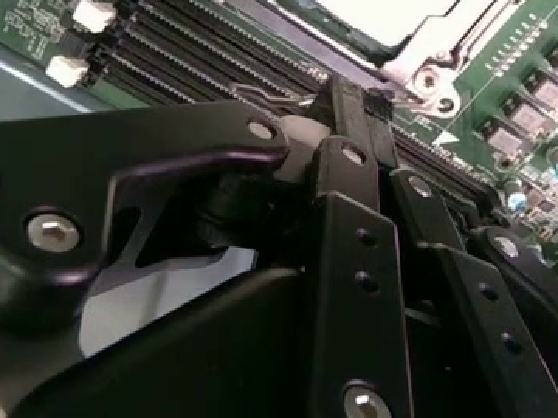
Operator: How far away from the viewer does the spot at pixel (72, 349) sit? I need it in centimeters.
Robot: 7.4 cm, roughly.
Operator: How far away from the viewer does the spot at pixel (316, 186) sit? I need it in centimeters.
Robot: 10.5 cm, roughly.
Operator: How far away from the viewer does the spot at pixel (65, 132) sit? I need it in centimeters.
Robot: 8.8 cm, roughly.
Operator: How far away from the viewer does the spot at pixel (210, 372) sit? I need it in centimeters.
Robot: 7.1 cm, roughly.
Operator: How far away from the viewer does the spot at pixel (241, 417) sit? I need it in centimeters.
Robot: 6.8 cm, roughly.
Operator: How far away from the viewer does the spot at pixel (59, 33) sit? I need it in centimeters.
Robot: 19.0 cm, roughly.
